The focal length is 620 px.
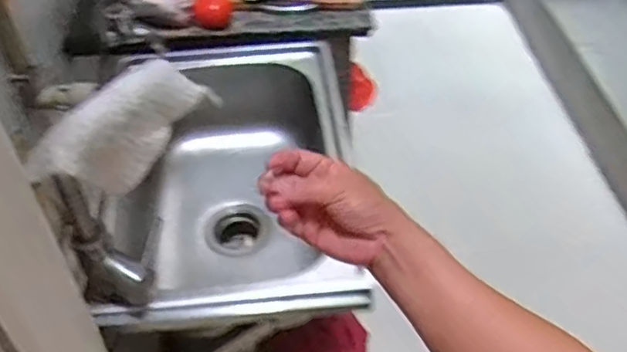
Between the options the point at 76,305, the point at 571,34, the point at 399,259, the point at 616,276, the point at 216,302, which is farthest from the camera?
the point at 571,34

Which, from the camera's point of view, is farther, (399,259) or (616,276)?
(616,276)

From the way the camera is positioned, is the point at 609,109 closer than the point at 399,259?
No

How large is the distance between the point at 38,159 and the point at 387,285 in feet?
1.159

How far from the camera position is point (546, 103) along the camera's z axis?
218.1cm

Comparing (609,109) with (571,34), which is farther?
(571,34)

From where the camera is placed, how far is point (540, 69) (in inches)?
88.60

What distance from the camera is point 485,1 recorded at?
2513mm

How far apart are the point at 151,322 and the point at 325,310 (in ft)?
0.691

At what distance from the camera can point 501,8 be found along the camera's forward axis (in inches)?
96.54

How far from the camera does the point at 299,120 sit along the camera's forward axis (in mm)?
1095

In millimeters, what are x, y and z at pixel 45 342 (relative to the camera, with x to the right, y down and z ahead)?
(-260, 161, 597)

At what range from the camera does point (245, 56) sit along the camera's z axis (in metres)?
1.105

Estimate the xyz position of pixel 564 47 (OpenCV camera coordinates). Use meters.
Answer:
(0.862, -0.441, 2.111)

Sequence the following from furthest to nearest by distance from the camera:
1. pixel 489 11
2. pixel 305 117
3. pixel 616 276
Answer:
pixel 489 11 → pixel 616 276 → pixel 305 117

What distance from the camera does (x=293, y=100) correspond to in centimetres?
108.7

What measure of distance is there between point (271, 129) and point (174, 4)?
274mm

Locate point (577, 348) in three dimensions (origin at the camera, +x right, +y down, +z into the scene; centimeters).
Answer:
(18.1, 11.8, 42.2)

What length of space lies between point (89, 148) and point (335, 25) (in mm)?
647

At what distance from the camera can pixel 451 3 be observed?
2.632 metres

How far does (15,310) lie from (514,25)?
7.271 ft

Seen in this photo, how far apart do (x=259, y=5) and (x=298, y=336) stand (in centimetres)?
76.6

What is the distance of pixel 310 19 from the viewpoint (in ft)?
3.780
